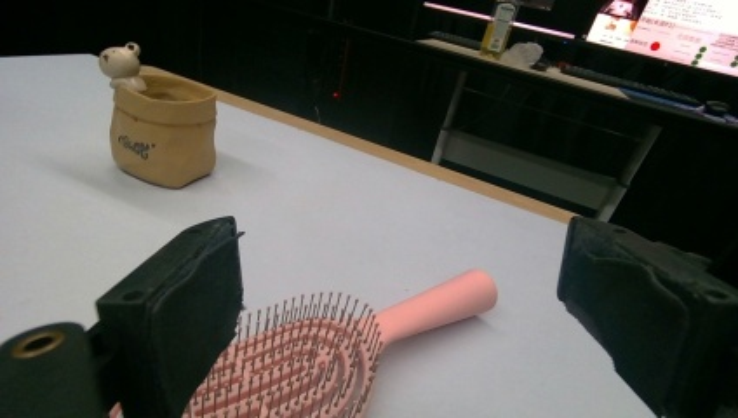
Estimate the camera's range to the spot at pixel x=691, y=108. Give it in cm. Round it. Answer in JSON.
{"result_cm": 112}
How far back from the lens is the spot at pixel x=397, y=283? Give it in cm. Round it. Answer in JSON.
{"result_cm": 28}
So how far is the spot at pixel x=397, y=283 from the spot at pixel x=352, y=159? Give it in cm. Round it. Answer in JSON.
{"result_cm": 22}
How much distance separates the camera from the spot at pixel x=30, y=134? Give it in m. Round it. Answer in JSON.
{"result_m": 0.36}
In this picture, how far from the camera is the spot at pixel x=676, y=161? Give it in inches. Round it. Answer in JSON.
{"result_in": 69}
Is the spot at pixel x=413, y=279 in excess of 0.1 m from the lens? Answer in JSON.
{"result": true}
